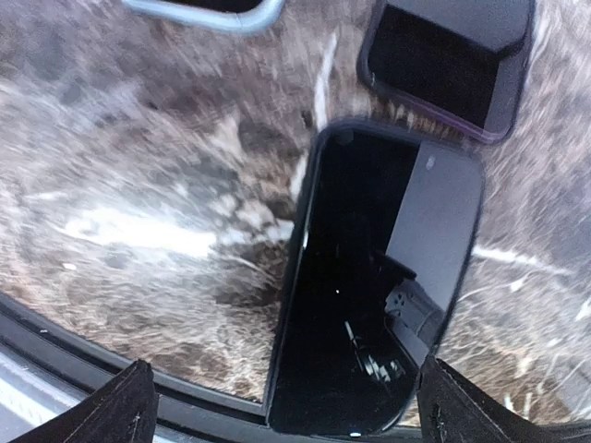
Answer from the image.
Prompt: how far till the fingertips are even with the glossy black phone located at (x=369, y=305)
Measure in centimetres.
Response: approx. 3.8 centimetres

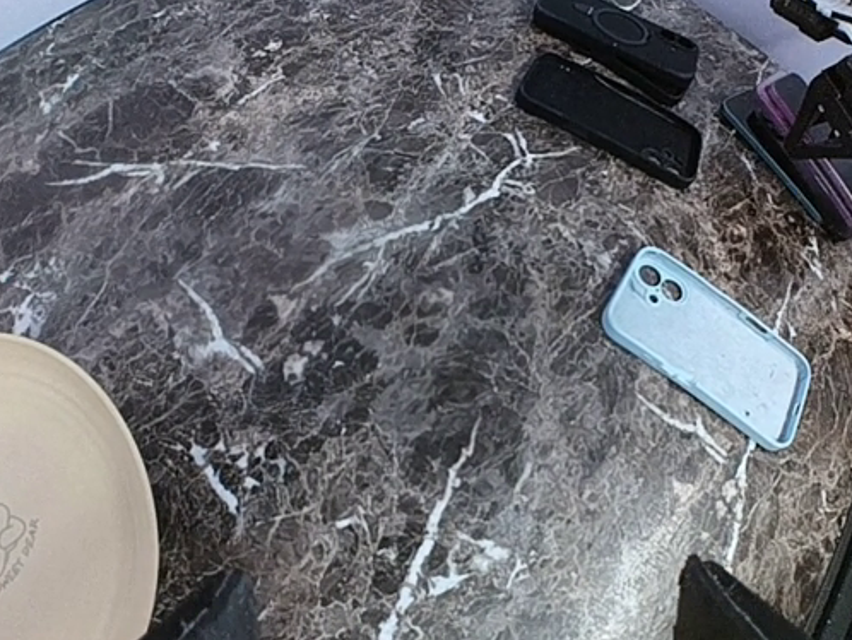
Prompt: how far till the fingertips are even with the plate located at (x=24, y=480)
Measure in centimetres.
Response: approx. 10.4 centimetres

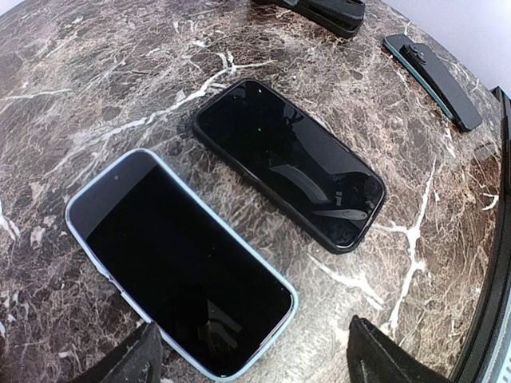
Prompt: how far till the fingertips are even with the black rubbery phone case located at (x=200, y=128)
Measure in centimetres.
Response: approx. 13.3 centimetres

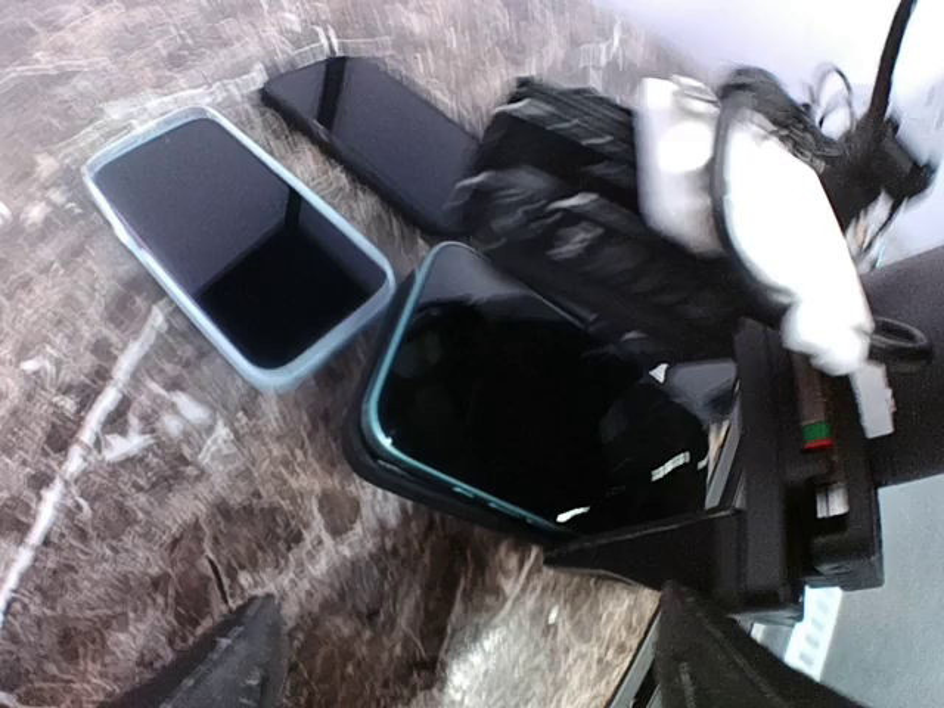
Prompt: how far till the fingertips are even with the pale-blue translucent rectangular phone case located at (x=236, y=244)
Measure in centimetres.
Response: approx. 12.5 centimetres

